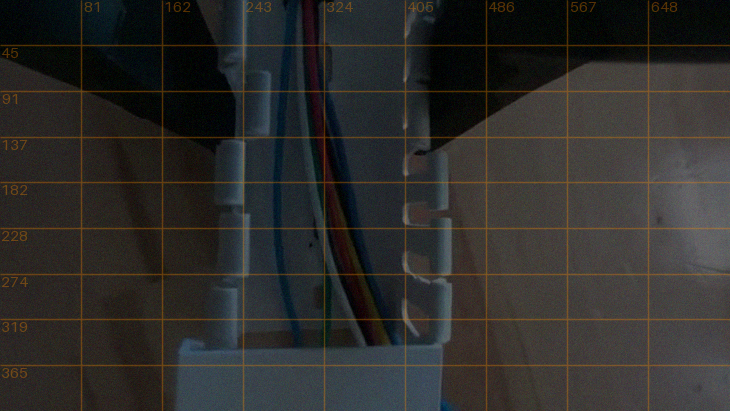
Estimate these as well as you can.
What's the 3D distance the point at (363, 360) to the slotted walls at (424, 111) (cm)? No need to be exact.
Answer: Around 6 cm
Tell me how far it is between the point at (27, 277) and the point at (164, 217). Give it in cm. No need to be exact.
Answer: Around 4 cm
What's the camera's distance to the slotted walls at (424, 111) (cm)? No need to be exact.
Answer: Around 9 cm
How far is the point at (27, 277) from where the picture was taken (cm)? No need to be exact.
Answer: Around 11 cm
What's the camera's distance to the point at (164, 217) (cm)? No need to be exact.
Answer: Around 11 cm
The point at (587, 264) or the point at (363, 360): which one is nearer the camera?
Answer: The point at (363, 360)
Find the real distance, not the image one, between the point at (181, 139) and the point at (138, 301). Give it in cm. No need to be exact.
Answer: Around 5 cm
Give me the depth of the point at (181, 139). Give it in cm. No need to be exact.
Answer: Around 12 cm
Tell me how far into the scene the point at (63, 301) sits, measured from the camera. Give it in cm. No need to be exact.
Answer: Around 11 cm
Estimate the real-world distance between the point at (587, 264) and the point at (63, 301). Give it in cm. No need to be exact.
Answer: Around 18 cm
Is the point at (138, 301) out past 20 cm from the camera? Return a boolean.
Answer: False
